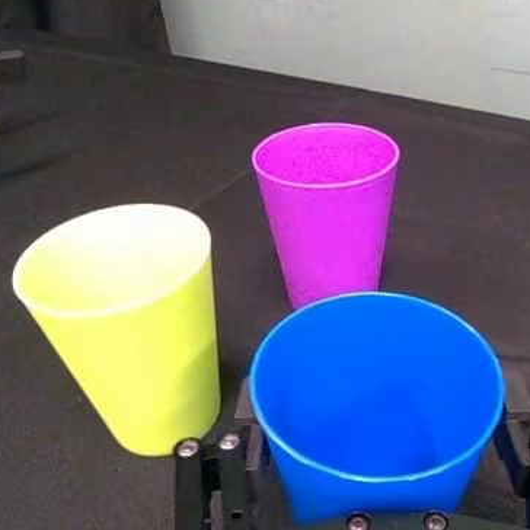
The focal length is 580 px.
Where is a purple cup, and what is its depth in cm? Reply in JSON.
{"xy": [315, 168], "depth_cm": 28.3}
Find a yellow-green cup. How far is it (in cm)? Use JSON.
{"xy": [114, 284], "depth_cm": 21.8}
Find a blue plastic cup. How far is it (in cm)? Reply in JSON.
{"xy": [379, 389], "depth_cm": 19.1}
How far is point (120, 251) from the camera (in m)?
0.21
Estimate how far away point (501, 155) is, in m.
0.42
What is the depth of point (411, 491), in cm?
13.8
